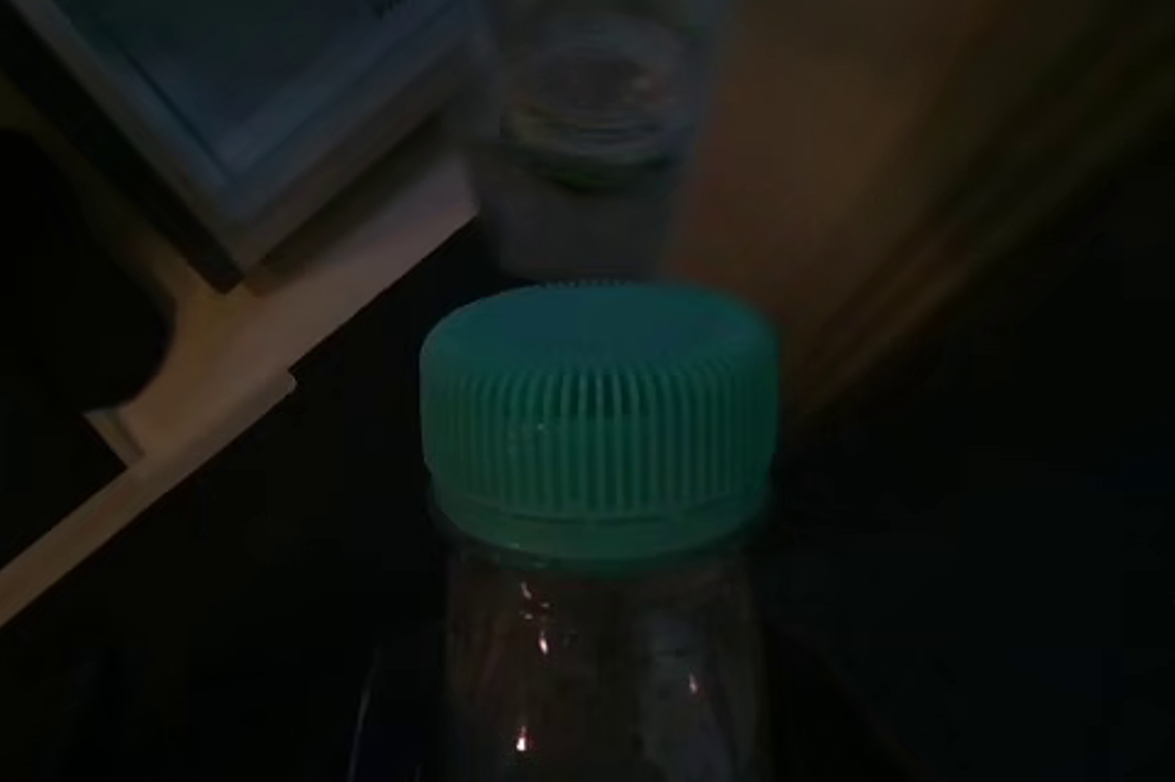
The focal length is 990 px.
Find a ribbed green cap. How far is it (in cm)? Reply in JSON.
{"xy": [600, 417], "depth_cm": 6.7}
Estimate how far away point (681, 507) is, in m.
0.069
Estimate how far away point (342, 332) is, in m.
0.671
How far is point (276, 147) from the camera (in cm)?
61.5
